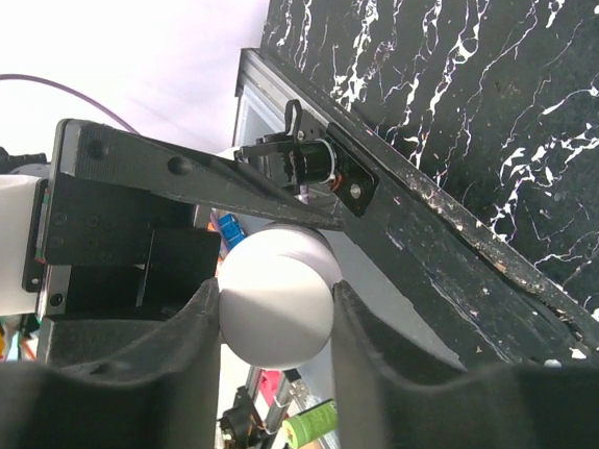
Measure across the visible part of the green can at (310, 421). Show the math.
Physical size ~ 4.9 cm
Edges: (305, 411), (319, 438)
Apparent size = sqrt((319 - 305)**2 + (438 - 411)**2) = 30 px
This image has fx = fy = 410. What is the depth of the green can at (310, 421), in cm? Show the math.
Distance from the camera = focal length * physical size / apparent size = 410 * 4.9 / 30 = 67.0 cm
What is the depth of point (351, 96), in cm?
54.6
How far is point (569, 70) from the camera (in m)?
0.323
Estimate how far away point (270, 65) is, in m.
0.708
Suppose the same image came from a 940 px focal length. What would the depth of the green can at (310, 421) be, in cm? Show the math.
Distance from the camera = focal length * physical size / apparent size = 940 * 4.9 / 30 = 153.5 cm
